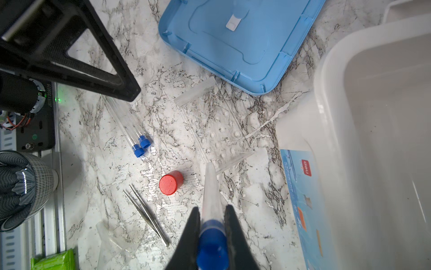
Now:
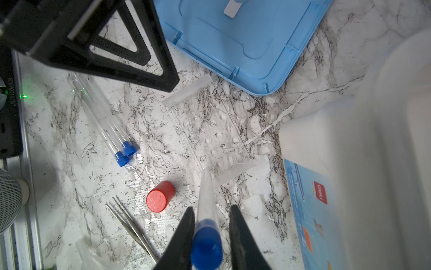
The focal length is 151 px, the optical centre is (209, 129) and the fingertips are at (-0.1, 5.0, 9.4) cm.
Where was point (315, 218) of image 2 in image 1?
[305, 193]
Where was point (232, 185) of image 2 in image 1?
[235, 175]
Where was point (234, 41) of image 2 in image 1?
[235, 50]
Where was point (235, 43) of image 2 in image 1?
[235, 52]
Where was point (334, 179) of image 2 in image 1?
[313, 152]
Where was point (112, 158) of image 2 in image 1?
[129, 151]
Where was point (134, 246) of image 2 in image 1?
[146, 230]
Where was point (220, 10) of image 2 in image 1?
[223, 25]
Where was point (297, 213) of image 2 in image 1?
[293, 197]
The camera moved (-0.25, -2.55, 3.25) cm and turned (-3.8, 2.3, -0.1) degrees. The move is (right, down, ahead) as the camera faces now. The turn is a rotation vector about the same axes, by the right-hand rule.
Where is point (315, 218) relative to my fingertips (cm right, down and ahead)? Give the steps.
Match in image 1: (305, 193)
Lens distortion: small
Without the rotation = (305, 193) rotated by (3.8, -2.3, 0.1) degrees = (294, 180)
Disparity in y = 180 - 218 = -38 px
Pixels from centre = 180 - 129 = 51 px
Depth = (focal length * move down - pixels from centre * move ahead) / disparity = (151 * (-2.55) - 51 * 3.25) / (-38) = (-385.05 - 165.75) / (-38) = -550.8 / (-38) = 14.5 cm
Right of the camera: about 10.2 cm
Down from the camera: about 8.0 cm
Offset = (right, down, depth) - fingertips = (10.2, 8.0, 14.5) - (-0.1, 5.0, 9.4) = (10.3, 3.0, 5.1) cm
Is that point where the fingertips would close? no
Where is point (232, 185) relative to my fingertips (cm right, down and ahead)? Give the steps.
Match in image 1: (235, 175)
Lens distortion: small
Without the rotation = (235, 175) rotated by (3.8, -2.3, 0.1) degrees = (228, 164)
Disparity in y = 164 - 185 = -21 px
Pixels from centre = 164 - 129 = 35 px
Depth = (focal length * move down - pixels from centre * move ahead) / disparity = (151 * (-2.55) - 35 * 3.25) / (-21) = (-385.05 - 113.75) / (-21) = -498.8 / (-21) = 23.8 cm
Right of the camera: about 3.7 cm
Down from the camera: about 8.4 cm
Offset = (right, down, depth) - fingertips = (3.7, 8.4, 23.8) - (-0.1, 5.0, 9.4) = (3.8, 3.4, 14.4) cm
Is that point where the fingertips would close? no
